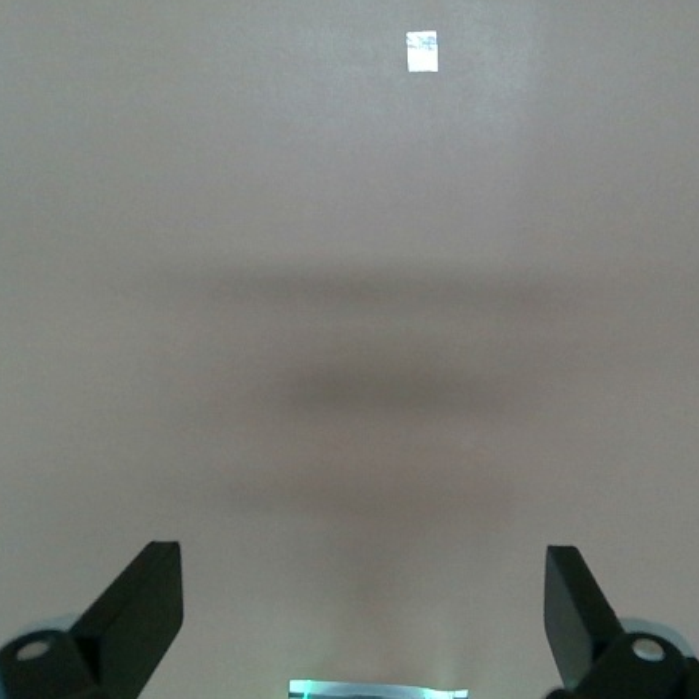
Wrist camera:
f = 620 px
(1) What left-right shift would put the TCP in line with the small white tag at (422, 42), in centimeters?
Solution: right by 2.4 centimetres
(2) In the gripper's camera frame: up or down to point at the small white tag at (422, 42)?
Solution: up
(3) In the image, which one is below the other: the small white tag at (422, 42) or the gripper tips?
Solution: the gripper tips
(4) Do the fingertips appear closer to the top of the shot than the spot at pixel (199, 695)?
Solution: yes
